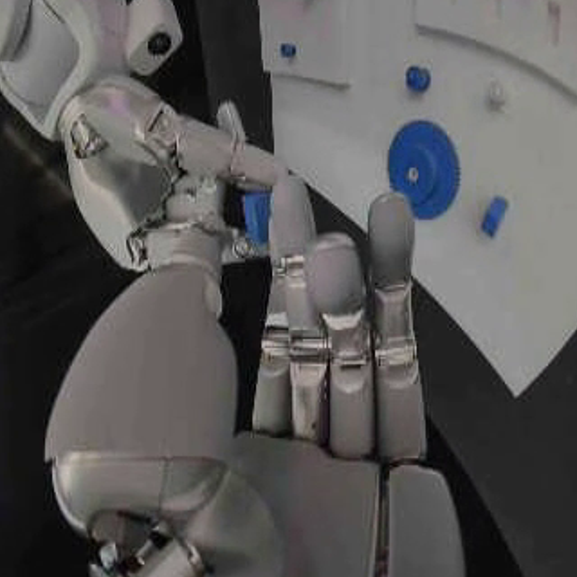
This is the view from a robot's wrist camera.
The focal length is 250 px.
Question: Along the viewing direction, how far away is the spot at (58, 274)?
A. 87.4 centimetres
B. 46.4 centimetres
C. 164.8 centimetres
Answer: A

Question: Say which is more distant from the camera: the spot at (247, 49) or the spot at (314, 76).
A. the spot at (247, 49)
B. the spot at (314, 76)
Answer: A

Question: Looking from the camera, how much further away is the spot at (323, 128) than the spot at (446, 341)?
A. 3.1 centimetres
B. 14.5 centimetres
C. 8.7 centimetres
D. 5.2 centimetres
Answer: D

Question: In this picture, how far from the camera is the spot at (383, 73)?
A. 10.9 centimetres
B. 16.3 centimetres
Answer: B

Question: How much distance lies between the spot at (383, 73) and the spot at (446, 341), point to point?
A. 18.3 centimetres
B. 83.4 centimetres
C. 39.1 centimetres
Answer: A

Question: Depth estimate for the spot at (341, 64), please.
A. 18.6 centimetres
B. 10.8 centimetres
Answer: A

